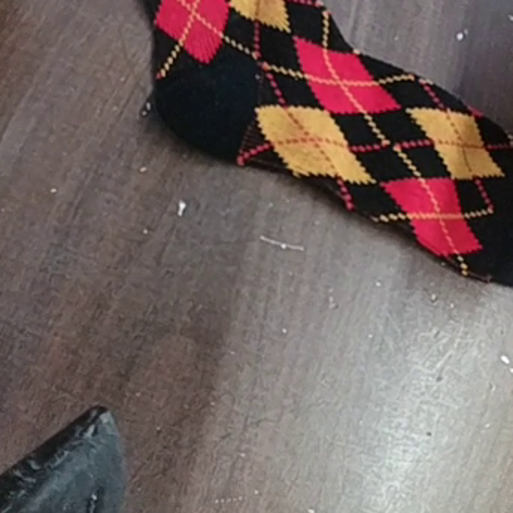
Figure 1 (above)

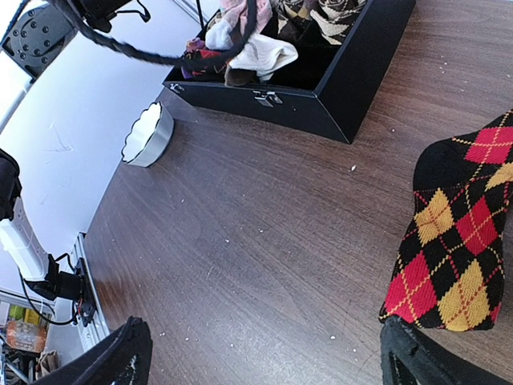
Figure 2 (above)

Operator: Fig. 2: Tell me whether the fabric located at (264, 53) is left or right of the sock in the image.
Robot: left
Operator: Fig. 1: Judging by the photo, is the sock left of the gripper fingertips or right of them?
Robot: left
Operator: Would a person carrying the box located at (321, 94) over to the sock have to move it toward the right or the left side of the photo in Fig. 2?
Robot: right
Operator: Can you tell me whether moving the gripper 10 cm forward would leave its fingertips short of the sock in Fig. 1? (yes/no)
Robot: Yes.
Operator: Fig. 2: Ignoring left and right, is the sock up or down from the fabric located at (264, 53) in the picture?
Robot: down
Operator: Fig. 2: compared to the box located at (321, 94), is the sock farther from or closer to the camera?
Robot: closer
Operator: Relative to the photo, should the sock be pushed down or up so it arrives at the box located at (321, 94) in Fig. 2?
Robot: up
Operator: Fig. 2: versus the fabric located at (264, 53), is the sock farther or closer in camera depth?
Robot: closer
